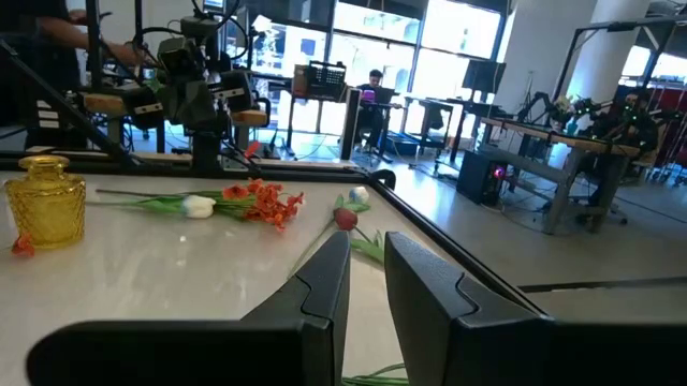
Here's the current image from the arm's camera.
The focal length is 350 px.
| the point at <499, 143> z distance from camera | 13.4 ft |
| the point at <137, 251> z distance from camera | 1.4 ft |
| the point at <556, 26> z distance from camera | 14.5 ft |
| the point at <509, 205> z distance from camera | 12.1 ft |
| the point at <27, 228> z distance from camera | 1.2 ft |
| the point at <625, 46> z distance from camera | 12.0 ft |
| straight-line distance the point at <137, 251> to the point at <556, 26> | 17.8 ft |
